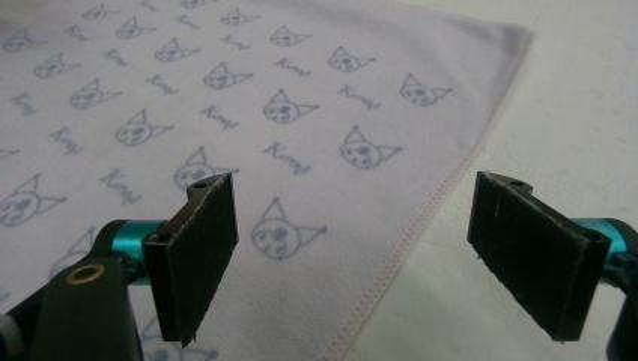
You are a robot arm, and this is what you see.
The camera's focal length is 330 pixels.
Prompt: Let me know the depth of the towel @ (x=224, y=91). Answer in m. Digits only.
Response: 0.202

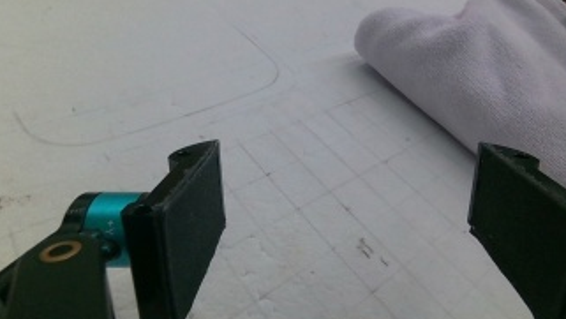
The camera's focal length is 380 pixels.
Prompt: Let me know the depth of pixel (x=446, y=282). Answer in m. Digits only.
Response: 0.156

